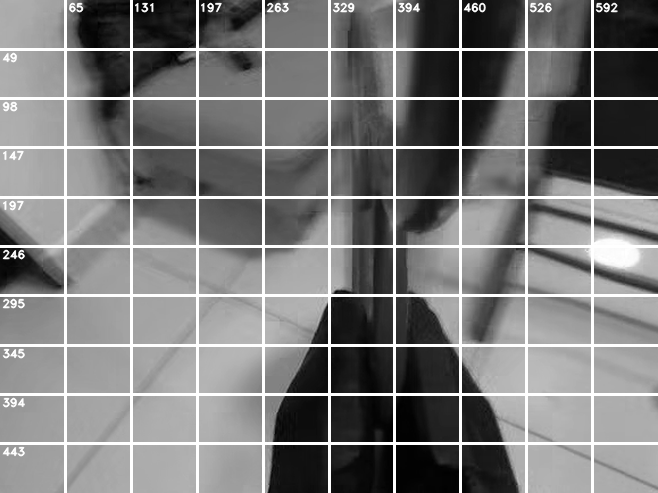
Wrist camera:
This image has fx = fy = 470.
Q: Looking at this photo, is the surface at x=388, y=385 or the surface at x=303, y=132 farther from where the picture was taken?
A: surface at x=303, y=132
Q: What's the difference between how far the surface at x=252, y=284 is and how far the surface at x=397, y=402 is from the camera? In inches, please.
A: 35.9
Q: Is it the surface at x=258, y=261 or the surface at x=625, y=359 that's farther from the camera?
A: surface at x=258, y=261
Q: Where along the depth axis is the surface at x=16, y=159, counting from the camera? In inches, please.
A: 34.1
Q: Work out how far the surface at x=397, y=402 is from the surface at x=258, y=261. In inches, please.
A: 37.9
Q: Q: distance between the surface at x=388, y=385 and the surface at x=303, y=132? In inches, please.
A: 29.2
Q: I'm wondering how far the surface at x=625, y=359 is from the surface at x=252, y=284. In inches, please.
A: 28.6
